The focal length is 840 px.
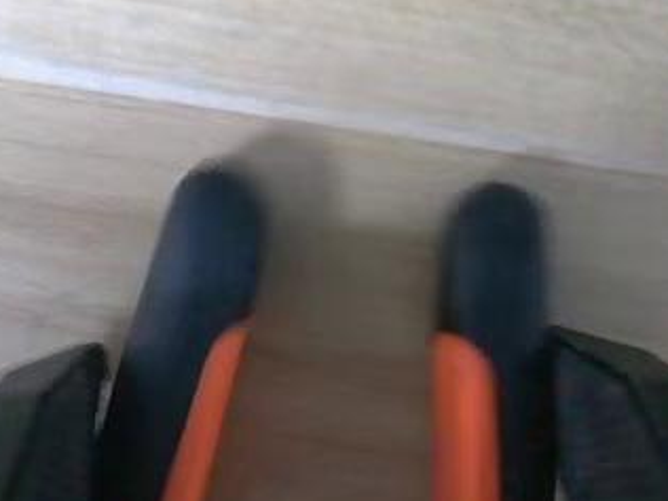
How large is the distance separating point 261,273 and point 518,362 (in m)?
0.03

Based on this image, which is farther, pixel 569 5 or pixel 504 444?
pixel 569 5

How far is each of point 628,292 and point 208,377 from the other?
0.207ft

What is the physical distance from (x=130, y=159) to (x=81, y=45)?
0.02 m

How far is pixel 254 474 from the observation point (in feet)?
0.35

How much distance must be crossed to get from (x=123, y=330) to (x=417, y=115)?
5.1 centimetres

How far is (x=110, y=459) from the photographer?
0.293 ft

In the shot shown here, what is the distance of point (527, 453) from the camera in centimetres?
9.6

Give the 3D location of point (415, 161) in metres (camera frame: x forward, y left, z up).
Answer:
(0.120, -0.011, 0.012)

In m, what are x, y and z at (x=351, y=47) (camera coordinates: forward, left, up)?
(0.121, -0.002, 0.029)

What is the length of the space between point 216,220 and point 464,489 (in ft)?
0.14

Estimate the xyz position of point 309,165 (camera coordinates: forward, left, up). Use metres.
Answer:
(0.118, 0.004, 0.012)

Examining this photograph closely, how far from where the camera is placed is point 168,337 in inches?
3.63

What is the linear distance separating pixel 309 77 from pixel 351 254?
26 mm

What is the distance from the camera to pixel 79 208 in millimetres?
112

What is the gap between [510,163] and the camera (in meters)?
0.12

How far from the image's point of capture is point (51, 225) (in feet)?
0.36

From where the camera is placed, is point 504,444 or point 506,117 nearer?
point 504,444

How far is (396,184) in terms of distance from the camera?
4.71 inches

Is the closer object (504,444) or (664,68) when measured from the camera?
(504,444)

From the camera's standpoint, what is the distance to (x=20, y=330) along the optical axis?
0.11 meters
